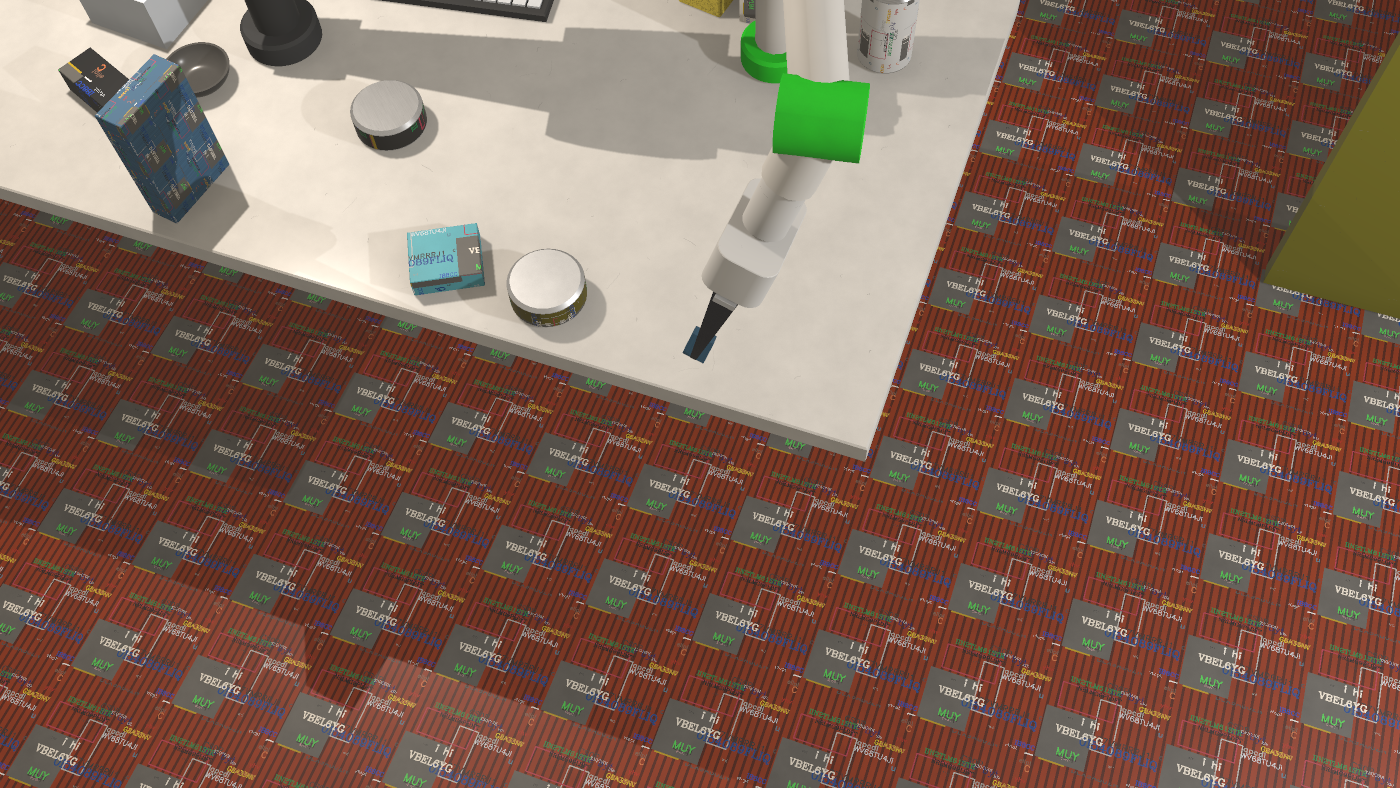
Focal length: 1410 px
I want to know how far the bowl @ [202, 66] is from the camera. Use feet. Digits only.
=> 5.7
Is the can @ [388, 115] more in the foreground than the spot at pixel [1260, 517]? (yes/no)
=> Yes
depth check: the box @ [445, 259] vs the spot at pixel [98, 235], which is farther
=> spot at pixel [98, 235]
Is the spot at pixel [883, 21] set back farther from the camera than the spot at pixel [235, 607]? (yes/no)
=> No
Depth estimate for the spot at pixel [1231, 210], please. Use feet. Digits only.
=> 7.6
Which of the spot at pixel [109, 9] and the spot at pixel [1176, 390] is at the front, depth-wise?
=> spot at pixel [109, 9]
